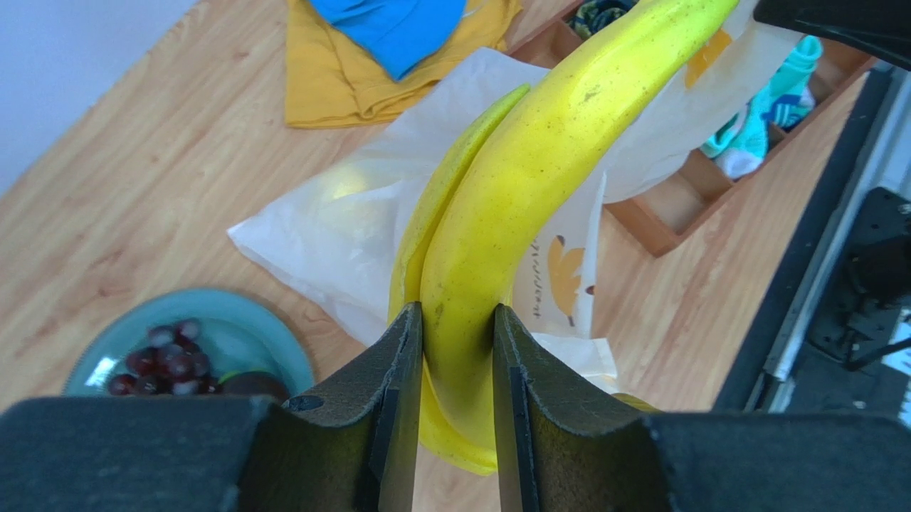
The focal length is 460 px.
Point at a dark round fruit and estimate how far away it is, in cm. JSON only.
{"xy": [251, 384], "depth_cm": 37.0}
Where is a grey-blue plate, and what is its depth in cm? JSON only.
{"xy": [230, 325], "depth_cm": 42.7}
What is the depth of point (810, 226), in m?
0.491
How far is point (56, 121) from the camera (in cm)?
47.0
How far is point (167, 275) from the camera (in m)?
0.449
